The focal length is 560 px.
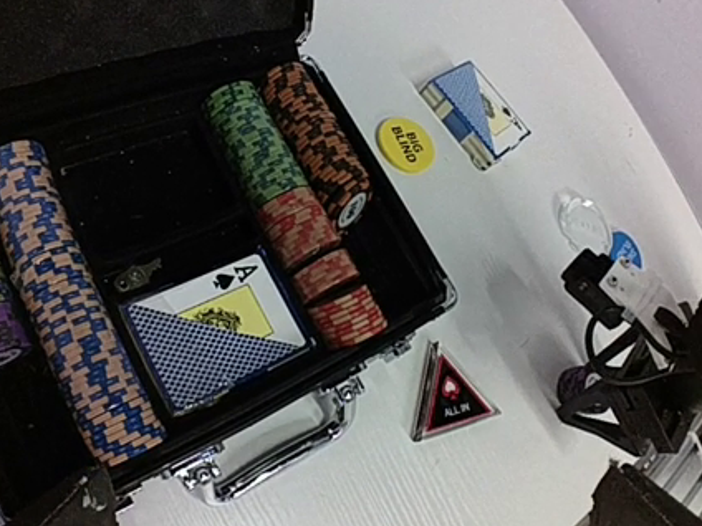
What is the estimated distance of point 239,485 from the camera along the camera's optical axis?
290 millimetres

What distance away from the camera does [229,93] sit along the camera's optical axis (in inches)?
13.18

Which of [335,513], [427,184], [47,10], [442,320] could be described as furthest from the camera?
[427,184]

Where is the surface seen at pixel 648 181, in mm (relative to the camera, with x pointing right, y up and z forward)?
(351, 92, 597)

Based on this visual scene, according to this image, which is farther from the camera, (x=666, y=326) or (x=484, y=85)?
(x=484, y=85)

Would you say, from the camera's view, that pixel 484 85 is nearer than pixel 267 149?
No

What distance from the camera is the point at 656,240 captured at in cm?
56.2

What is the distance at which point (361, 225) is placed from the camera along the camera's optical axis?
0.380 metres

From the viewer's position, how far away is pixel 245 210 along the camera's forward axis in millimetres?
334

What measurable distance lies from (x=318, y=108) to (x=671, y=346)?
0.917ft

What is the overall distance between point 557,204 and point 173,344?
1.222ft

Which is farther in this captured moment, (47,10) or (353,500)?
(353,500)

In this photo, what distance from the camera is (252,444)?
1.012ft

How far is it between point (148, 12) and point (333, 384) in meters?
0.249

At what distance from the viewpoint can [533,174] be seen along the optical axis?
1.652ft

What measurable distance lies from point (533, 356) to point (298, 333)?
0.669ft

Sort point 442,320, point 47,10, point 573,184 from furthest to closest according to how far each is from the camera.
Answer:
point 573,184, point 442,320, point 47,10

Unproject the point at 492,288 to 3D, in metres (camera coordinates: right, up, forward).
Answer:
(0.110, -0.021, 0.429)

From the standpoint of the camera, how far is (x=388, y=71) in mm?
469

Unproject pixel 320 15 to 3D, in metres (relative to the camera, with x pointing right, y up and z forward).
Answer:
(-0.027, 0.217, 0.462)

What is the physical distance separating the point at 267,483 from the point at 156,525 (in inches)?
2.67

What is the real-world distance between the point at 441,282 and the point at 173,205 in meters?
0.177

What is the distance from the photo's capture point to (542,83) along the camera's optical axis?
569mm
